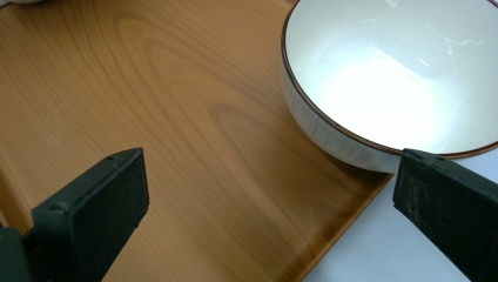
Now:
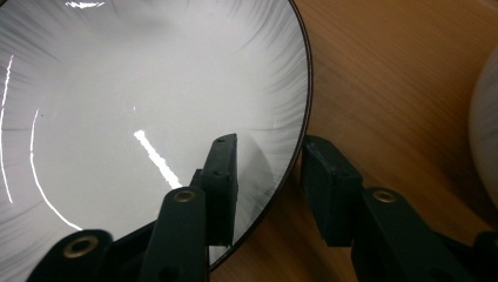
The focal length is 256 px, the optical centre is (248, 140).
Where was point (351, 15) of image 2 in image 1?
[243, 31]
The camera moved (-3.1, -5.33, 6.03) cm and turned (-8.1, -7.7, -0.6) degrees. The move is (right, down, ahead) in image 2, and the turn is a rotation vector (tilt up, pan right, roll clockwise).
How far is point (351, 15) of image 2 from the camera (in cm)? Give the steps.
Same point in image 1: (243, 31)
Lens distortion: small
Corrected for the turn = (243, 31) rotated by (8.1, 7.7, 0.6) degrees = (280, -16)
Disparity in x = 280 - 351 = -71 px
Pixels from centre = 280 - 248 = 32 px
Depth = (focal length × move right - pixels from centre × move ahead) / disparity = (256 × (-3.1) - 32 × 6.03) / (-71) = (-793.6 - 192.96) / (-71) = -986.56 / (-71) = 13.9 cm
